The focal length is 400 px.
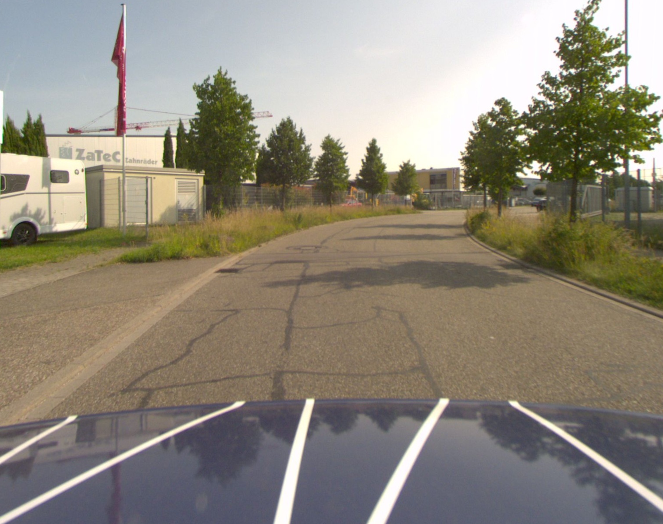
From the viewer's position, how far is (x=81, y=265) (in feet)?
30.2

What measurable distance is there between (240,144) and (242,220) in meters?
3.54

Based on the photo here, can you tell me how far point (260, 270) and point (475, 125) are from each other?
16720 millimetres

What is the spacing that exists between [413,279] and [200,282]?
4.31 meters

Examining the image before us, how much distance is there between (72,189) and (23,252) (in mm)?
2929

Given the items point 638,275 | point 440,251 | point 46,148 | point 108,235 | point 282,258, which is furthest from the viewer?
point 46,148

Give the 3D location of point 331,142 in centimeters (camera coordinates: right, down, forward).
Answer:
(-5, -828, 2643)

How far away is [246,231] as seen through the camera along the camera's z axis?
1269cm

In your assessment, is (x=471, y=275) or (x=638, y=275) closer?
(x=638, y=275)

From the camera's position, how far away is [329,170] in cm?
2672

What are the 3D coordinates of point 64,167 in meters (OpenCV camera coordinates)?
(-8.89, -3.10, 12.40)

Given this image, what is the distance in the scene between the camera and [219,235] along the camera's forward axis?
12065mm

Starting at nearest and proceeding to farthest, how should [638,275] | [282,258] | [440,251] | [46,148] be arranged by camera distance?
1. [638,275]
2. [282,258]
3. [440,251]
4. [46,148]

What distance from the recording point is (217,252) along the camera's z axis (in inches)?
407

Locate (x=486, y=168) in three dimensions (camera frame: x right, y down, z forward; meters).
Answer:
(5.96, -3.64, 15.27)

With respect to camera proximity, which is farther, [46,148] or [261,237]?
[46,148]

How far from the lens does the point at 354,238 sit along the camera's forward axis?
16004 mm

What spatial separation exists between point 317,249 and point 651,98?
349 inches

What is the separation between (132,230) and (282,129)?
9.11 m

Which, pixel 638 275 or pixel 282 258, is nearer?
pixel 638 275

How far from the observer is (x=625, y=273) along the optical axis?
298 inches

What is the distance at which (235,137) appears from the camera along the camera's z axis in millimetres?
11634

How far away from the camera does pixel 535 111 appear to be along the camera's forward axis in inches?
360
